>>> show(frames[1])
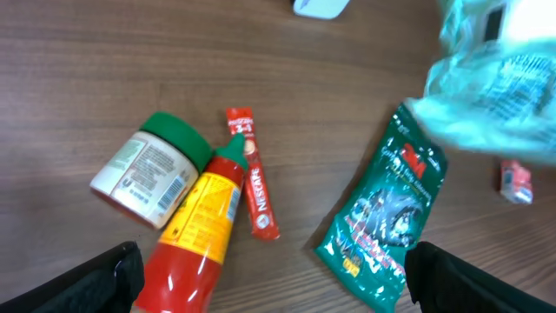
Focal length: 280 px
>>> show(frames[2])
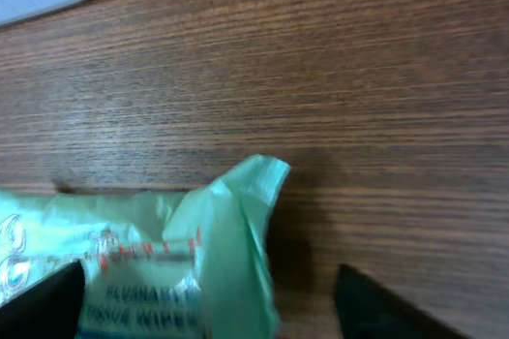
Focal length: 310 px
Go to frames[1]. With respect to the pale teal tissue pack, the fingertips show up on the left side of the frame.
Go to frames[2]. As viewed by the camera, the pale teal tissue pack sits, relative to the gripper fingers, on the left.
